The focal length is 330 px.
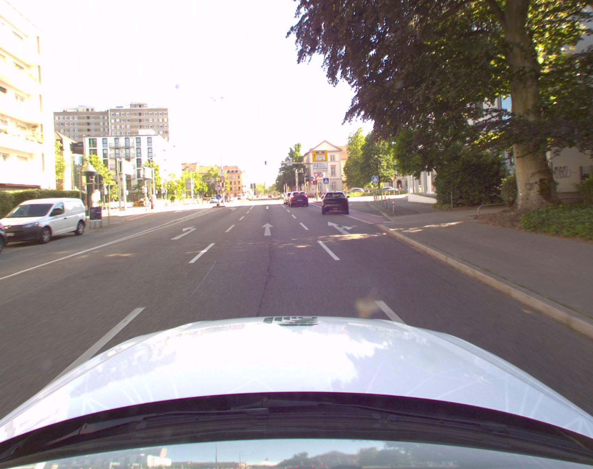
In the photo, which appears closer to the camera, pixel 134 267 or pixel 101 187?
pixel 134 267

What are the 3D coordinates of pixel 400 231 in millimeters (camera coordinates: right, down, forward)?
(3439, -130, 11241)

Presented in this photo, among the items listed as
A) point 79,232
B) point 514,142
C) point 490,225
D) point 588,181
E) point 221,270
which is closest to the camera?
point 221,270

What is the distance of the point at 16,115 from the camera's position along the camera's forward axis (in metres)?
26.3

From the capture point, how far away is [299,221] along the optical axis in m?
17.2

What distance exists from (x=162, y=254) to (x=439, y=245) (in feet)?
23.3

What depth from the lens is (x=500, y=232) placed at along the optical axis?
970 centimetres

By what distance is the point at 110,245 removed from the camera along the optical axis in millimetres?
11348

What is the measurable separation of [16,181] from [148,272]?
28.9 m

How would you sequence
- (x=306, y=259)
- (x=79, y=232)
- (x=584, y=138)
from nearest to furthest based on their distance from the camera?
(x=306, y=259)
(x=584, y=138)
(x=79, y=232)

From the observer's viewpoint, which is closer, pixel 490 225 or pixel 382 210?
pixel 490 225

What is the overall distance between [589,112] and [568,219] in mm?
2897

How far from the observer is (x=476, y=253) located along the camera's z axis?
24.0 ft

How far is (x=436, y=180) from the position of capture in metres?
20.3

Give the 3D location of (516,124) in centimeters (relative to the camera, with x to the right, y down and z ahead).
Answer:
(621, -310, 923)

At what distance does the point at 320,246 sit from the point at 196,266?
147 inches

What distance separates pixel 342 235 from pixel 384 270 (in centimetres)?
501

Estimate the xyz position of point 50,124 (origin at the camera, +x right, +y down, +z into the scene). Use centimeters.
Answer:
(-2908, -1271, 3664)

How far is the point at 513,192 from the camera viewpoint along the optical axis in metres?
12.9

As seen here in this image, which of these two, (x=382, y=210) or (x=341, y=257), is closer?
(x=341, y=257)

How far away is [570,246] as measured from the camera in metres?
7.31

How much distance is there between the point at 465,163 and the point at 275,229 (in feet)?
39.5

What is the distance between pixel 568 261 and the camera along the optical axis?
20.1 ft
